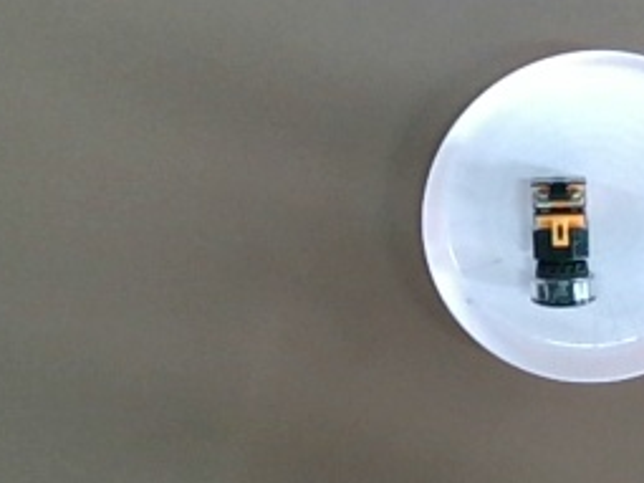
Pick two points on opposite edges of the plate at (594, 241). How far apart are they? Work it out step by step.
Physical span ~ 18.3 cm
Opposite edges: (594, 51), (594, 380)
Apparent span = 380 - 51 = 329 px
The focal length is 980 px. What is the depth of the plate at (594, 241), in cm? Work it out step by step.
Depth = focal length * physical span / apparent span = 980 * 18.3 / 329 = 54.5 cm
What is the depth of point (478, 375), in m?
0.564
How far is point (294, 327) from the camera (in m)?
0.558
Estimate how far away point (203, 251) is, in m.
0.548
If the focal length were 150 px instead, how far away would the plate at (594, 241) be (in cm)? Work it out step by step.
Depth = focal length * physical span / apparent span = 150 * 18.3 / 329 = 8.3 cm
